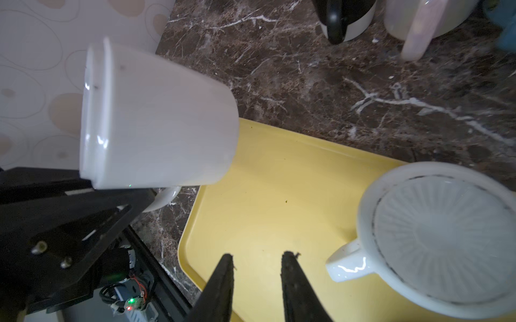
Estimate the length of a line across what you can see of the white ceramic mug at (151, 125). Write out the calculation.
True span ≈ 7.6 cm
Endpoints: (127, 188), (176, 64)
Span in pixels = √((176 − 127)² + (188 − 64)²) = 133 px
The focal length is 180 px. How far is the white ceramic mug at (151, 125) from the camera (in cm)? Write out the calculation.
Depth = focal length × true span ÷ span in pixels = 180 × 7.6 ÷ 133 = 10.3 cm
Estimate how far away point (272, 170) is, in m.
0.278
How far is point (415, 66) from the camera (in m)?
0.217
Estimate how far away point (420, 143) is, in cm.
20.1
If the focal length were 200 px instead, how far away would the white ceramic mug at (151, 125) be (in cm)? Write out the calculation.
Depth = focal length × true span ÷ span in pixels = 200 × 7.6 ÷ 133 = 11.4 cm
